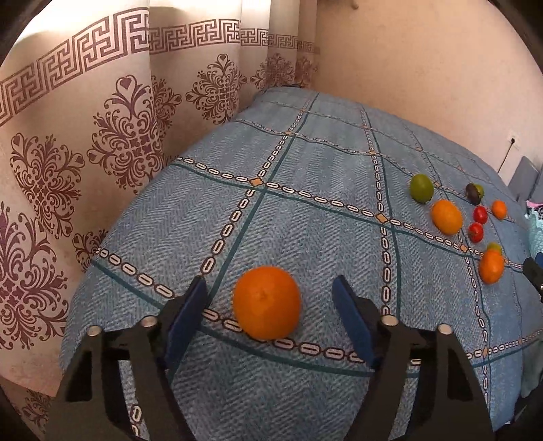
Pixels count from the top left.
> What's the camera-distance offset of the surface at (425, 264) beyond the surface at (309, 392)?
around 6.1 cm
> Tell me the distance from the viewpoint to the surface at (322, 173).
around 22.1 cm
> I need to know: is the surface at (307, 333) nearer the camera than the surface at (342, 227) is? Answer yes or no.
yes
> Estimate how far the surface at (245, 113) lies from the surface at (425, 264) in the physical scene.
around 33.9 cm
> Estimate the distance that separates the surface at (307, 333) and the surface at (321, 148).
around 22.8 cm
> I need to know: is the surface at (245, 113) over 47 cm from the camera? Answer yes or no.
no
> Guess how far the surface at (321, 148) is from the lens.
around 26.0 cm
